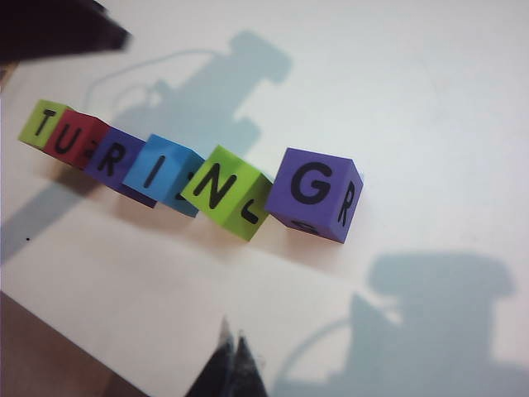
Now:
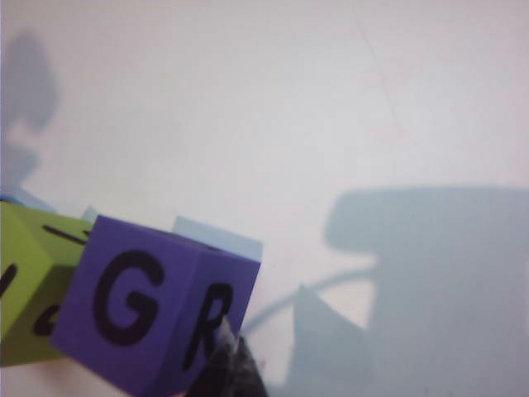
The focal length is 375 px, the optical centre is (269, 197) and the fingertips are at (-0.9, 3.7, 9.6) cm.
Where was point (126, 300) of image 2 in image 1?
[311, 184]
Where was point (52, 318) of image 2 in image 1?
[248, 208]
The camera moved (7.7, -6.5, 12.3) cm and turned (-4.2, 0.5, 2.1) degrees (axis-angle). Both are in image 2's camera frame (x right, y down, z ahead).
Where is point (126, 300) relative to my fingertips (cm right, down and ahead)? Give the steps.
In image 1: (311, 184)
Lens distortion: small
Without the rotation = (311, 184) rotated by (4.2, -0.5, -2.1) degrees = (307, 155)
Shift in x = 307 - 126 = 181 px
Pixels from centre = 307 - 269 = 38 px
Depth = (focal length * move right - pixels from centre * move ahead) / shift = (375 * 7.7 - 38 * 12.3) / 181 = (2887.5 - 467.4) / 181 = 2420.1 / 181 = 13.4 cm
Right of the camera = (x - centre x) * depth / focal length = (126 - 269) * 13.4 / 375 = -5.1 cm
Down from the camera = (y - centre y) * depth / focal length = (300 - 197) * 13.4 / 375 = 3.7 cm
Offset = (right, down, depth) - fingertips = (-5.1, 3.7, 13.4) - (-0.9, 3.7, 9.6) = (-4.2, 0.0, 3.8) cm
Between the fingers? no
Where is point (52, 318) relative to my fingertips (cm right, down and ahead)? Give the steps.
In image 1: (248, 208)
Lens distortion: small
Without the rotation = (248, 208) rotated by (4.2, -0.5, -2.1) degrees = (245, 181)
Shift in x = 245 - 52 = 193 px
Pixels from centre = 245 - 269 = -24 px
Depth = (focal length * move right - pixels from centre * move ahead) / shift = (375 * 7.7 - (-24) * 12.3) / 193 = (2887.5 - (-295.2)) / 193 = 3182.7 / 193 = 16.5 cm
Right of the camera = (x - centre x) * depth / focal length = (52 - 269) * 16.5 / 375 = -9.5 cm
Down from the camera = (y - centre y) * depth / focal length = (318 - 197) * 16.5 / 375 = 5.3 cm
Offset = (right, down, depth) - fingertips = (-9.5, 5.3, 16.5) - (-0.9, 3.7, 9.6) = (-8.6, 1.6, 6.9) cm
Between the fingers? no
